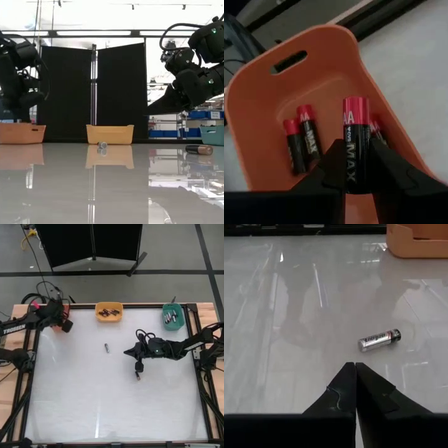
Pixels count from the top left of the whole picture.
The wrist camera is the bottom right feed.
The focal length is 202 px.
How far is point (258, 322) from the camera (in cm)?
25.2
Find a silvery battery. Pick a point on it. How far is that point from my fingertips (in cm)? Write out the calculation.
Where the fingertips would meet: at (353, 371), depth ~ 10.9 cm
Silvery battery: at (378, 340), depth ~ 21.7 cm
Ahead = object depth - fingertip depth = 21.7 - 10.9 = 10.8 cm
Right of the fingertips ~ 3.7 cm
Down from the fingertips ~ -1.5 cm
Total distance = sqrt(ahead**2 + right**2 + down**2) = sqrt(10.8**2 + 3.7**2 + (-1.5)**2) = 11.5 cm
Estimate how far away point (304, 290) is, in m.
0.309
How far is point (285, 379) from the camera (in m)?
0.192
